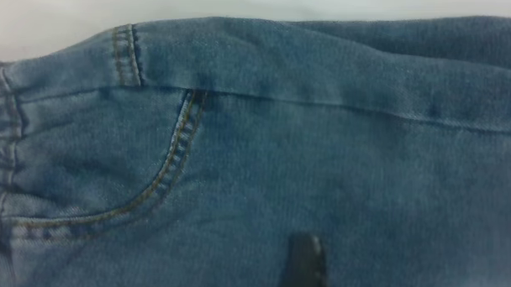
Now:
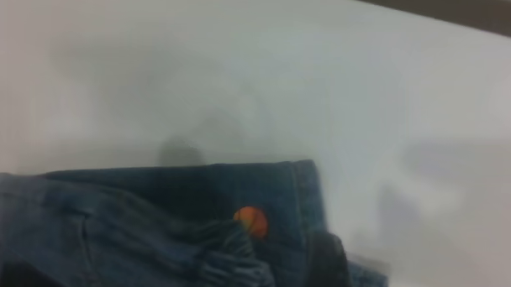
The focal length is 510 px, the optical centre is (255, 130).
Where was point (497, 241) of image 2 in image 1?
out of view
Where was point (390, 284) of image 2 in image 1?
out of view
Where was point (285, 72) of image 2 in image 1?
out of view
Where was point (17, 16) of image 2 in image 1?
out of view
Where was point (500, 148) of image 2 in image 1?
out of view
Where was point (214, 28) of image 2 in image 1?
out of view
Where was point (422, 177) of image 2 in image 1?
out of view
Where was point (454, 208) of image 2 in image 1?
out of view
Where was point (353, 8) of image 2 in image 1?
out of view
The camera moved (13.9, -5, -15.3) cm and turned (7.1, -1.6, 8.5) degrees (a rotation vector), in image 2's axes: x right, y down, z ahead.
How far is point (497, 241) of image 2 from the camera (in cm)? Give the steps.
In image 1: out of view, so can't triangulate
Depth by eye: about 35.7 cm
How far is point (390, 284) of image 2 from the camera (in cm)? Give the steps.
In image 1: out of view, so can't triangulate
Depth by eye: about 36.5 cm
